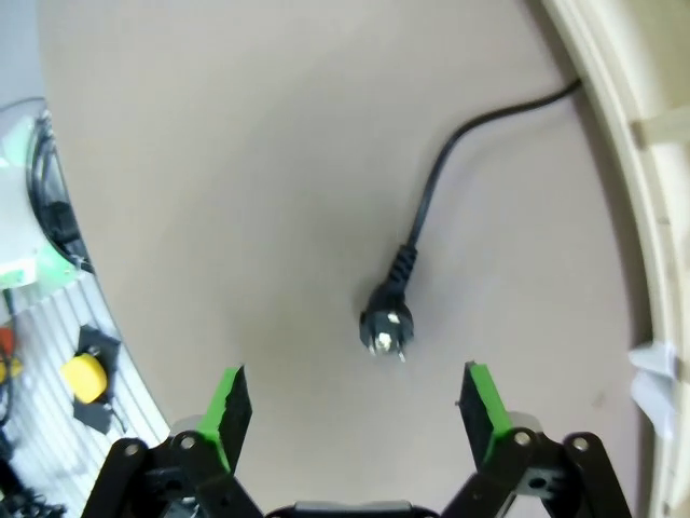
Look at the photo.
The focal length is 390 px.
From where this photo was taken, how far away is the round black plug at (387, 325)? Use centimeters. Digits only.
24.2

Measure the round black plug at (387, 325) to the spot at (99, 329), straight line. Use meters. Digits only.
0.388

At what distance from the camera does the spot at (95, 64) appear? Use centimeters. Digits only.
24.5

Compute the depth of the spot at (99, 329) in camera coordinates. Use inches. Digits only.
16.7

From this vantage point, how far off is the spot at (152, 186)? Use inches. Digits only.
10.3

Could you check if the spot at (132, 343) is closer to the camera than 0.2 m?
no

